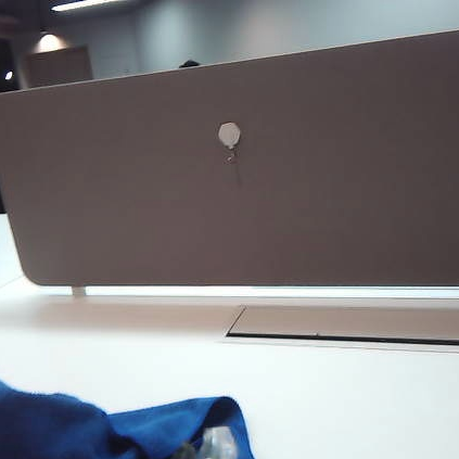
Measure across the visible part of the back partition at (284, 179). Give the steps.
True size ~ 31.8 cm
Edges: (284, 56), (284, 284)
Size in pixels = 284 - 56 = 228 px
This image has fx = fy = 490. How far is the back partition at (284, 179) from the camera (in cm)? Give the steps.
Distance = focal length * true size / size in pixels = 490 * 31.8 / 228 = 68.3 cm
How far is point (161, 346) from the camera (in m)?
0.653
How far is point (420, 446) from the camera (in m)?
0.421
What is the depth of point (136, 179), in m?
0.753
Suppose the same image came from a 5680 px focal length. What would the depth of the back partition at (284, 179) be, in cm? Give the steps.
Distance = focal length * true size / size in pixels = 5680 * 31.8 / 228 = 792.2 cm
